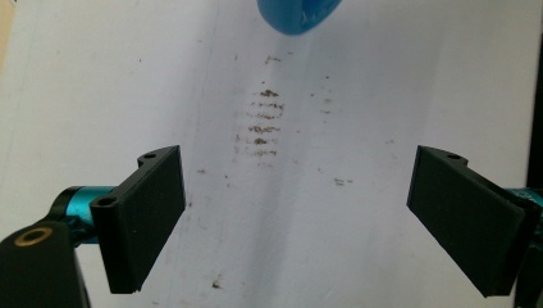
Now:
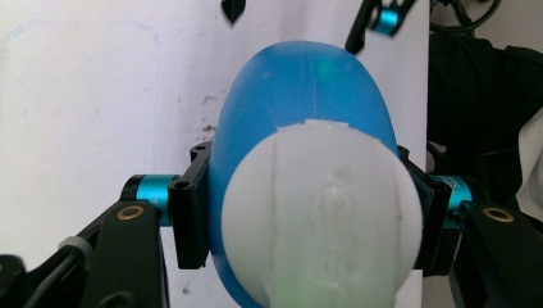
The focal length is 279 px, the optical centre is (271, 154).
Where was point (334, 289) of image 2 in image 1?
moved
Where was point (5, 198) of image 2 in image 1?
[20, 148]
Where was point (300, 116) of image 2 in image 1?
moved
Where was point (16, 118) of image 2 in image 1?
[46, 58]
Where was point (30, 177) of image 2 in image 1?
[51, 127]
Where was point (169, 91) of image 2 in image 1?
[226, 46]
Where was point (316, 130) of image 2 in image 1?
moved
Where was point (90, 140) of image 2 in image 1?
[126, 92]
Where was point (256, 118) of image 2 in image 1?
moved
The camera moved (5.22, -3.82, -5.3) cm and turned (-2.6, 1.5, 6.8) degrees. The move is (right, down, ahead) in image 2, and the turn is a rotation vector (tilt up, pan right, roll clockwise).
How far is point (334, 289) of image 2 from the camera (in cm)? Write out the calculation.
Match in image 1: it moved, so can't triangulate
Depth by eye ~ 5.2 cm
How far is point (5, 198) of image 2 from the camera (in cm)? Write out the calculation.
Match in image 1: (20, 148)
Lens distortion: small
Without the rotation = (20, 148) rotated by (2.6, -1.5, -6.8) degrees = (7, 166)
Disparity in y = 166 - 198 = -32 px
Pixels from centre = 166 - 154 = 12 px
Depth = (focal length * move down - pixels from centre * move ahead) / disparity = (279 * (-3.82) - 12 * (-5.3)) / (-32) = (-1065.78 - (-63.6)) / (-32) = -1002.18 / (-32) = 31.3 cm
